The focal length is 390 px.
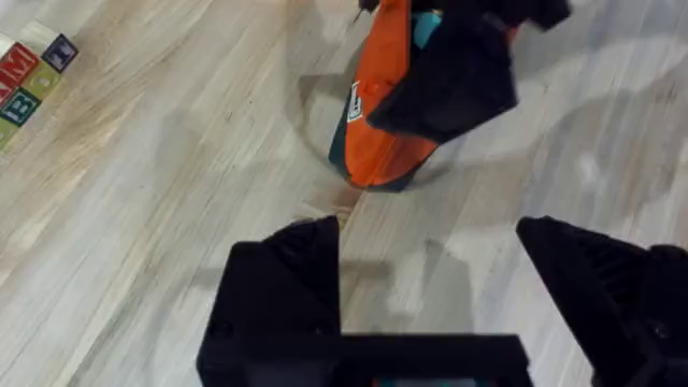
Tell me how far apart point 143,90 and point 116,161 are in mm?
73

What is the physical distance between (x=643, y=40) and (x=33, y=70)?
61.4cm

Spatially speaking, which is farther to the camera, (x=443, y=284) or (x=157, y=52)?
(x=157, y=52)

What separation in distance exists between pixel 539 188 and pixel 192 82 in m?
0.354

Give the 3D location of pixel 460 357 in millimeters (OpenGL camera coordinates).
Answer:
(27, -36, -89)

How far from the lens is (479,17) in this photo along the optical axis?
0.637 feet

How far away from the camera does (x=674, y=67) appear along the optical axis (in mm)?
430

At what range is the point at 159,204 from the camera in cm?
35.1

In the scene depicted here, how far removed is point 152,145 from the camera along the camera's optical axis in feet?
1.190

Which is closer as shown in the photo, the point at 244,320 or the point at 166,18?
the point at 244,320

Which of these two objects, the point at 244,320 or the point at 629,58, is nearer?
the point at 244,320

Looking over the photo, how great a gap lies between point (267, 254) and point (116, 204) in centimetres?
27.7

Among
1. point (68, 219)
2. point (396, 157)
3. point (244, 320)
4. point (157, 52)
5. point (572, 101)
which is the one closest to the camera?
point (244, 320)

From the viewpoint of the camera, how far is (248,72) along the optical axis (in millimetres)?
387

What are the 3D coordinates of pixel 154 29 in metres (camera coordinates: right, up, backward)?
(-0.186, 0.167, -0.390)

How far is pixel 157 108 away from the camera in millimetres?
372

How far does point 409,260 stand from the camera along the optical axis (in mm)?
357

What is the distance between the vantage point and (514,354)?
0.290ft

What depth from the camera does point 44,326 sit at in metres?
0.321

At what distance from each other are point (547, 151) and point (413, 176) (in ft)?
0.471

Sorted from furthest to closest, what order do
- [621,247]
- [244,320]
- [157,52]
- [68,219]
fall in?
[157,52]
[68,219]
[621,247]
[244,320]

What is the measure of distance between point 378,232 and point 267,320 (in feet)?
0.855

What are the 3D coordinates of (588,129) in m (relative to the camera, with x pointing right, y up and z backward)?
(0.255, 0.070, -0.404)
